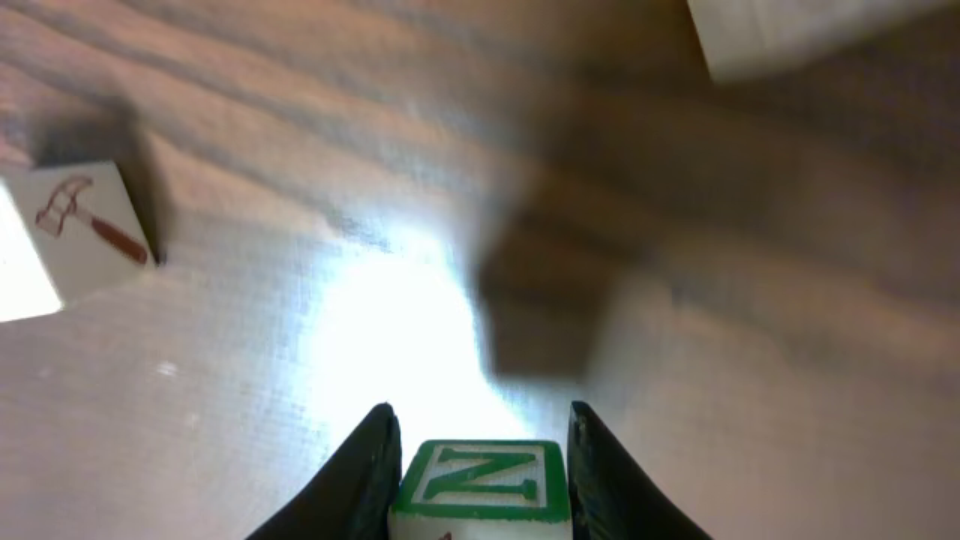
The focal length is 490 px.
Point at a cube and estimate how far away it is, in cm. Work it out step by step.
Pixel: (482, 486)
Edges: (401, 490), (566, 490)
Size in pixels = 566 − 401 = 165 px
Real size ≈ 2.7 cm
Depth = focal length × real size / size in pixels = 490 × 2.7 / 165 = 8.0 cm
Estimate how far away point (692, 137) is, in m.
0.105
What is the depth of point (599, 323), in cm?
12.0
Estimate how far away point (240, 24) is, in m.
0.110
